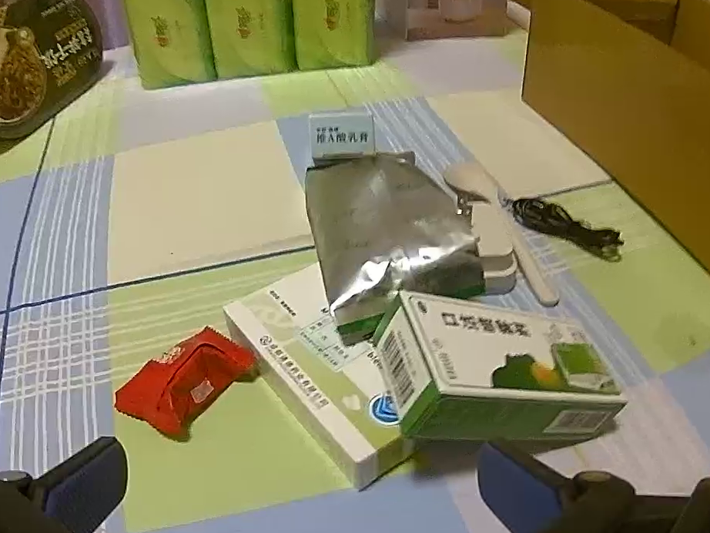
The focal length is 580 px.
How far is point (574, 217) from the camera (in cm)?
38.7
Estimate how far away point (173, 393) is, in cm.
27.2
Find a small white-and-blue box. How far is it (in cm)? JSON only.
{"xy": [341, 135], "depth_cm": 32.9}
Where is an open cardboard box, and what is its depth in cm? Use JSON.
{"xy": [684, 137], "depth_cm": 32.1}
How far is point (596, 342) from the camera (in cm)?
30.4
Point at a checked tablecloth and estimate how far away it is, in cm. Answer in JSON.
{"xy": [68, 214], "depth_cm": 41.4}
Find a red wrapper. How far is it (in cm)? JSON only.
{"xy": [183, 380], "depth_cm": 27.6}
